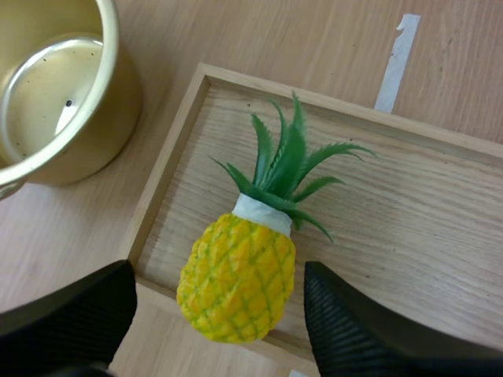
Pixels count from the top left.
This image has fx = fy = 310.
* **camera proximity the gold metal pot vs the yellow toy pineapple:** the yellow toy pineapple
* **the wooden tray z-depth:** 7.4 inches
